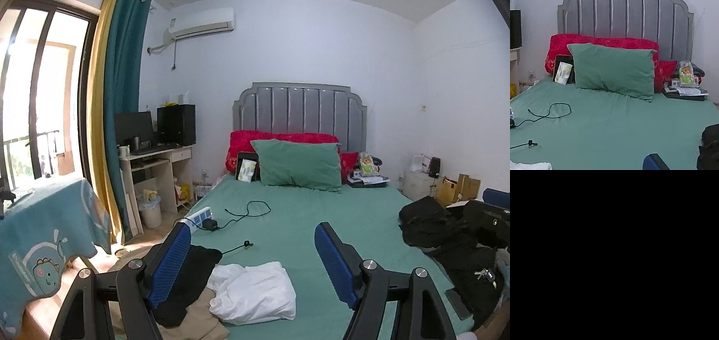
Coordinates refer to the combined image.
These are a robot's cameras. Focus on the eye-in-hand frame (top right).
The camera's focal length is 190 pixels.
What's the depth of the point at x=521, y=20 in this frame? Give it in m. That's 2.034 m.
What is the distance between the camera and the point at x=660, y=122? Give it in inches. That's 42.2 in.
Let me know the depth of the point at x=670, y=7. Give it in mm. Its depth is about 1857 mm.
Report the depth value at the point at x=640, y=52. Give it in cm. Looks like 142.0 cm.
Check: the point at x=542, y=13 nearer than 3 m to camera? yes
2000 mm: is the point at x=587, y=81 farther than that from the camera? no
